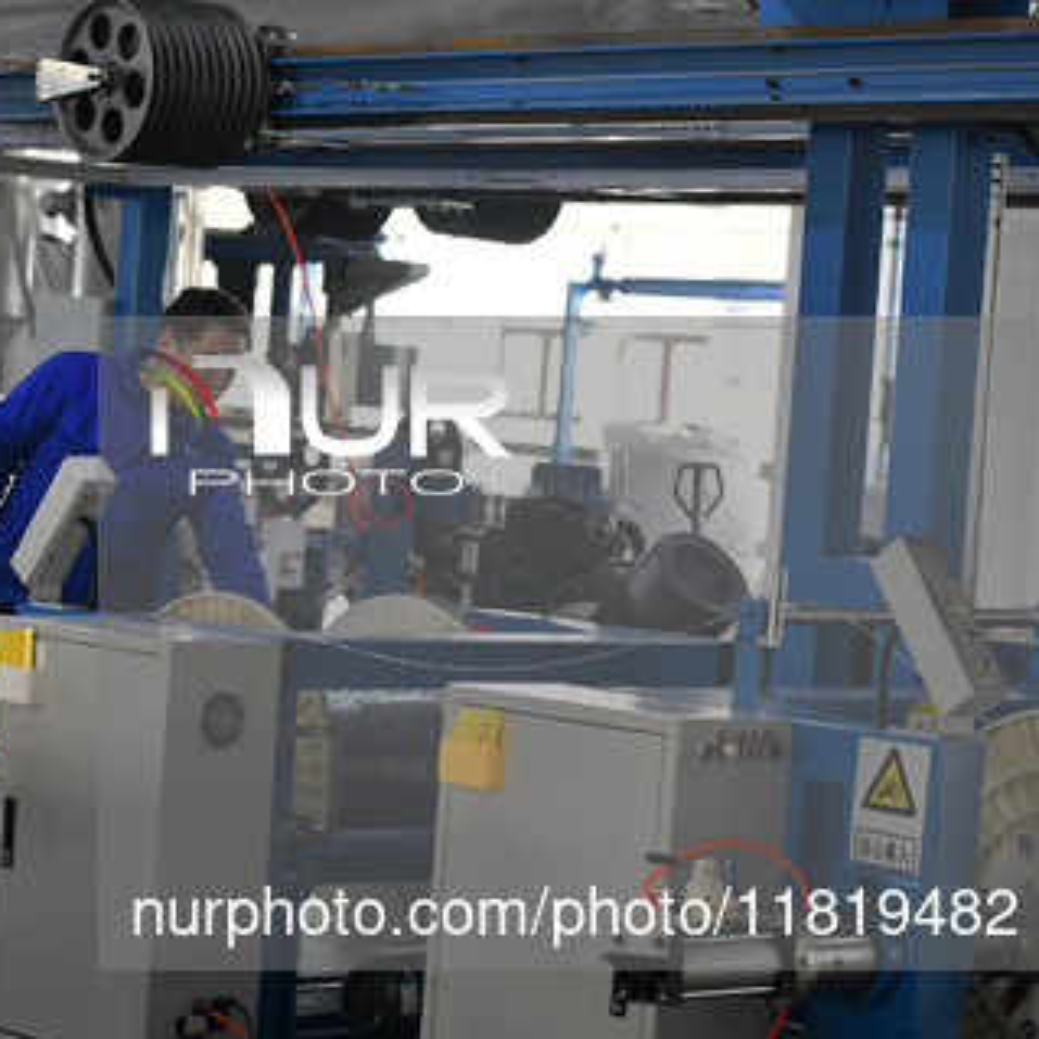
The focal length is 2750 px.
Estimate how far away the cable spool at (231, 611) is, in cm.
668.0
